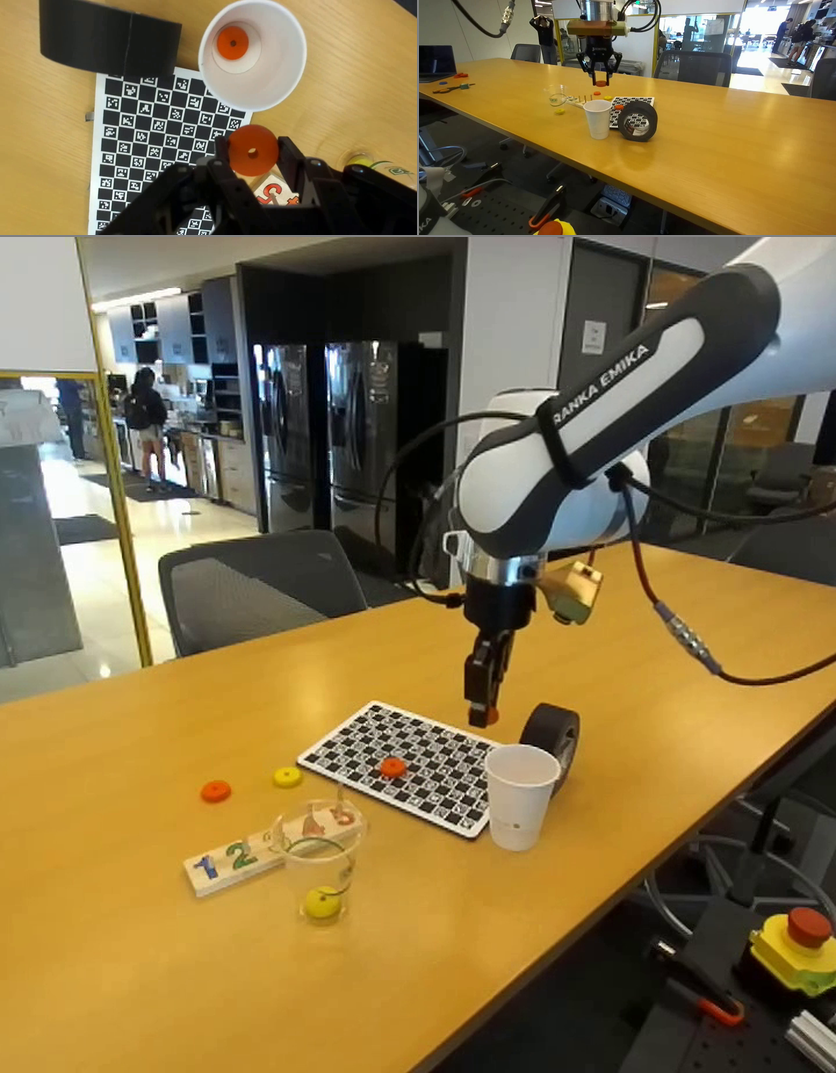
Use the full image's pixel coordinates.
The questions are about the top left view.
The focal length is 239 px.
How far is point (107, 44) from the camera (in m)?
0.18
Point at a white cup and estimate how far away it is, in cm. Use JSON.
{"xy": [277, 82], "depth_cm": 23.1}
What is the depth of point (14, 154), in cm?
34.3
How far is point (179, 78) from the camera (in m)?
0.29
